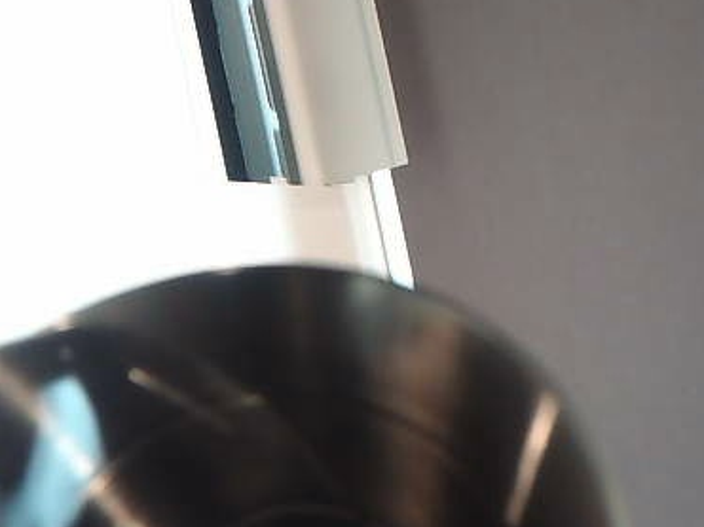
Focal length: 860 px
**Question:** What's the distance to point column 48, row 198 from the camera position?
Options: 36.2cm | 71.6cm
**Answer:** 36.2cm

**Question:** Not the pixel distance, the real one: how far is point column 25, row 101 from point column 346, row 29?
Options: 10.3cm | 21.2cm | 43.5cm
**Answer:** 21.2cm

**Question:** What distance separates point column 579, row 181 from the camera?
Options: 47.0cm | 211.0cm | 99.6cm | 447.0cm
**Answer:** 47.0cm

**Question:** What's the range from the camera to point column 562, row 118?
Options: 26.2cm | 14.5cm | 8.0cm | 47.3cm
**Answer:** 47.3cm

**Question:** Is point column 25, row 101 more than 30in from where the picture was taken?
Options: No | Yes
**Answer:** No

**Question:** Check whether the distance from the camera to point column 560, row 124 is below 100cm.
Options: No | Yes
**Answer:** Yes

